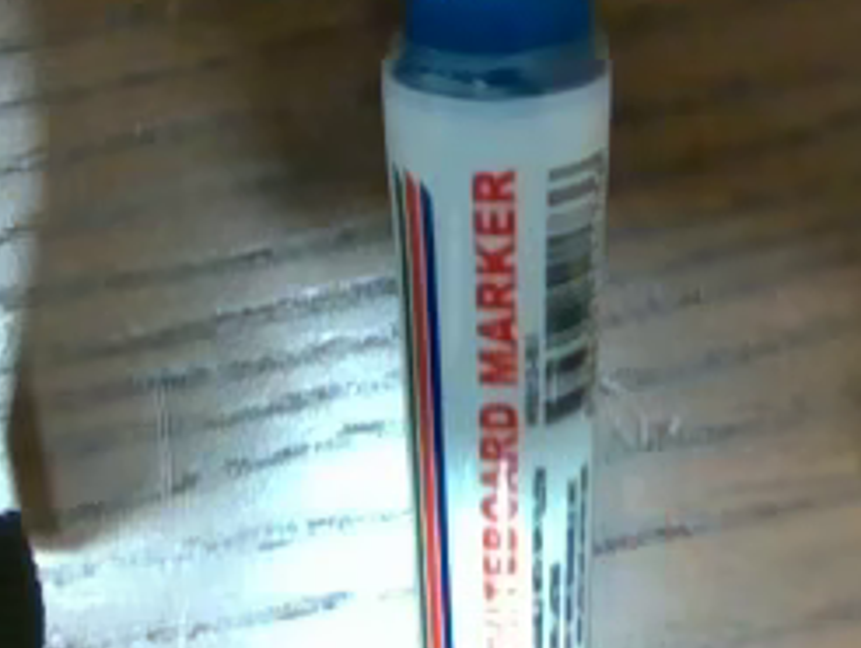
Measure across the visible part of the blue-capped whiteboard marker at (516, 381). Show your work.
True size ≈ 1.4 cm
Edge pixels: (407, 381), (593, 381)
Apparent size = 593 − 407 = 186 px
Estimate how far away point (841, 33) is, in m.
0.09
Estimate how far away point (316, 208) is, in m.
0.09
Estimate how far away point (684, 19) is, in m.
0.09
